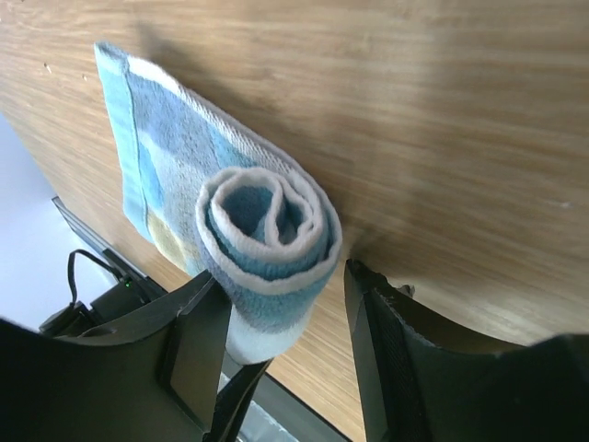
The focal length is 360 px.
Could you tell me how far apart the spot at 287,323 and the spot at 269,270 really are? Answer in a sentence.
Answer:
The estimated distance from the spot at 269,270 to the spot at 287,323 is 0.032 m.
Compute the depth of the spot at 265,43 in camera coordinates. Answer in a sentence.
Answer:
The distance between the lens and the spot at 265,43 is 0.113 m.
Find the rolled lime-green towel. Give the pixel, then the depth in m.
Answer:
There isn't a rolled lime-green towel in this view.
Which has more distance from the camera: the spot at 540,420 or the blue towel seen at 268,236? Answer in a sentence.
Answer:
In terms of distance to the camera, between the blue towel seen at 268,236 and the spot at 540,420 the larger belongs to the blue towel seen at 268,236.
